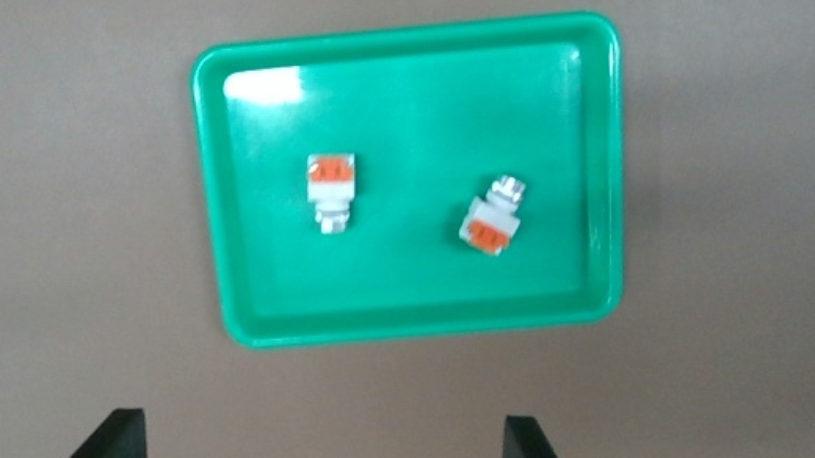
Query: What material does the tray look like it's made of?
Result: It looks like glossy plastic.
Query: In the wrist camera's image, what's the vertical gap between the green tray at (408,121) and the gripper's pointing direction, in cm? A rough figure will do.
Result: Up: 11 cm.
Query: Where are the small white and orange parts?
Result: They are lying in the green tray.
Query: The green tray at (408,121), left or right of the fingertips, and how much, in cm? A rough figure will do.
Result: Right: 5 cm.
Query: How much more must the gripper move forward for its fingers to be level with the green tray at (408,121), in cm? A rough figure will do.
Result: 35 cm.
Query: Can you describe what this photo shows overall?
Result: A shiny green tray with rounded corners sits on a plain greyish-brown surface. Two small white and orange parts lie apart from each other inside it, each with a narrower silvery or pale end. Two dark gripper fingertips show at the bottom edge of the photo.
